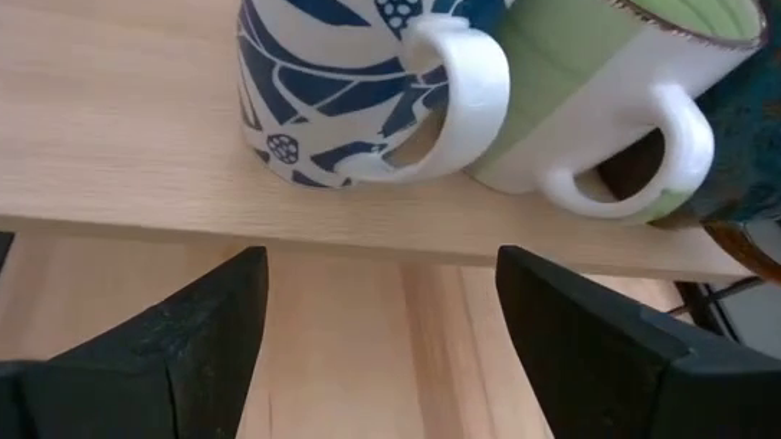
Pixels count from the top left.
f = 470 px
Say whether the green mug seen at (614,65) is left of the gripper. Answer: No
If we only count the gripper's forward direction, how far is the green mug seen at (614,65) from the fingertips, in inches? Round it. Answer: 2in
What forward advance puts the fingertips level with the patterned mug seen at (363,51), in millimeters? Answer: 35mm
